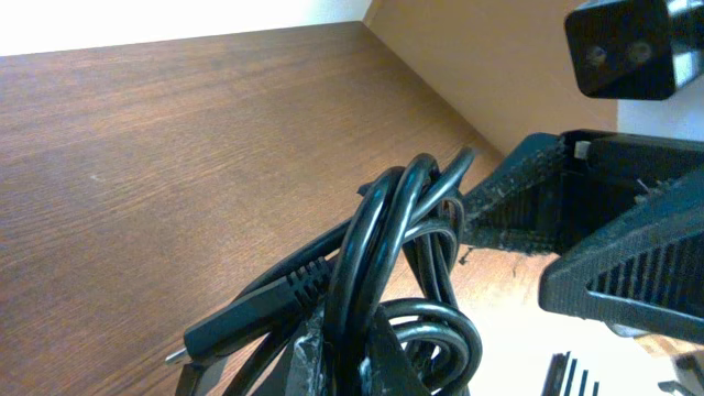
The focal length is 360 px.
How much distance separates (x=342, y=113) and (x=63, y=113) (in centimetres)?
39.4

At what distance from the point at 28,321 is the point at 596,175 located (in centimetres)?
41.1

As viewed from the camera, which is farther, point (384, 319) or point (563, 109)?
point (563, 109)

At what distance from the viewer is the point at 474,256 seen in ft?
1.87

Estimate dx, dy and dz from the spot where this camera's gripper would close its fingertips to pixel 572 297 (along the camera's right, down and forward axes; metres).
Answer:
(0.076, 0.000, 0.025)

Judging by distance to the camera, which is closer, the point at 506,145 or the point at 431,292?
the point at 431,292

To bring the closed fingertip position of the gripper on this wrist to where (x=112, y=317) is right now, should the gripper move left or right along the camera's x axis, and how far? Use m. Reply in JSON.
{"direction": "left", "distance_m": 0.210}

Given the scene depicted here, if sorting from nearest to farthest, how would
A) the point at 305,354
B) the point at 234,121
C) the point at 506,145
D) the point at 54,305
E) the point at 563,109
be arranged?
1. the point at 305,354
2. the point at 54,305
3. the point at 234,121
4. the point at 563,109
5. the point at 506,145

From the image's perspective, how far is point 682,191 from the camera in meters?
0.12

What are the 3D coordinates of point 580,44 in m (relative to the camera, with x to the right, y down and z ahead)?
(0.104, -0.071, 0.162)

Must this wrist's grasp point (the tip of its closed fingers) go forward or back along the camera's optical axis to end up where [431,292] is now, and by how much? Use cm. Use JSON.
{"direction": "forward", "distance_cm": 3.2}

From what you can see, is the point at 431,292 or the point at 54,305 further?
the point at 54,305

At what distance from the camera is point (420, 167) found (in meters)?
0.10

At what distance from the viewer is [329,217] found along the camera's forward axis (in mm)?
485

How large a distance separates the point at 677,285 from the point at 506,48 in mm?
735

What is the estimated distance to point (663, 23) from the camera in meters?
0.13

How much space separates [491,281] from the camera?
553 millimetres

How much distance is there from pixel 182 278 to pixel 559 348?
1.755ft

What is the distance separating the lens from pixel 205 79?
0.53 m

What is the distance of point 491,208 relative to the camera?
0.581 feet

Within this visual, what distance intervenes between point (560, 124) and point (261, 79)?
0.60 metres

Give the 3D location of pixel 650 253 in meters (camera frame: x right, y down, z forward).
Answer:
(0.101, 0.019, 0.120)

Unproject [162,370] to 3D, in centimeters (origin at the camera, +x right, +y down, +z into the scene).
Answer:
(-16.4, 14.8, 30.5)

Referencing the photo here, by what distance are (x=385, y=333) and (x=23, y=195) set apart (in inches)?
16.27

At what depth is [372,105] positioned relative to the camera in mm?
697

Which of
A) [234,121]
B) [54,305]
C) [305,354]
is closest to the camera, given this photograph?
[305,354]

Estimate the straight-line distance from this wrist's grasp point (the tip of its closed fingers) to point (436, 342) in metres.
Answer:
0.04
